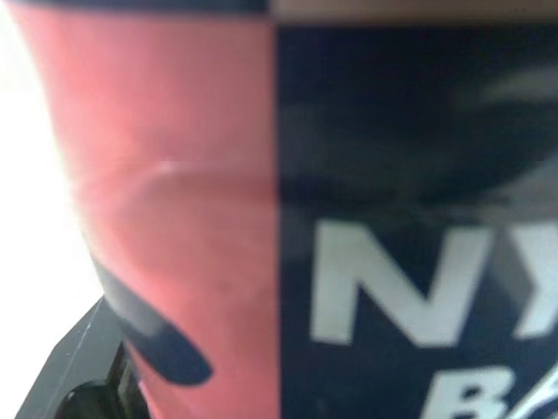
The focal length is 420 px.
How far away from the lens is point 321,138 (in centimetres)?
4.2

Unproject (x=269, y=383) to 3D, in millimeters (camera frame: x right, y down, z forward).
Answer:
(-1, 24, 57)

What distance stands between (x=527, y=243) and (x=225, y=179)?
35 millimetres

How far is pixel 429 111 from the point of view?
0.041 m

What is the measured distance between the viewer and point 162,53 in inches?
1.60

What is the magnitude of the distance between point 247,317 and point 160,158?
2.2cm

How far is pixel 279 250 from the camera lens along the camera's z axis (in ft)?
0.156

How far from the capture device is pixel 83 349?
6.3cm

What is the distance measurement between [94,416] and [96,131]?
0.138 feet

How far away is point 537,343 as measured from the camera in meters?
0.055

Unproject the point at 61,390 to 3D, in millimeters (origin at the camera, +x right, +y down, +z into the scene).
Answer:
(-31, 26, 59)

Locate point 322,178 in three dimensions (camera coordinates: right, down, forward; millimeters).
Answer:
(4, -3, 44)

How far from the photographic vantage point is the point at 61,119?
5.0 centimetres

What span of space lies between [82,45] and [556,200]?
2.09 inches

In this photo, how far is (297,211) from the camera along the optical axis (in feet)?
0.149

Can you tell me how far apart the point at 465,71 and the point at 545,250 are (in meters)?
0.024

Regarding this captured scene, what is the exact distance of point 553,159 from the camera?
0.144ft
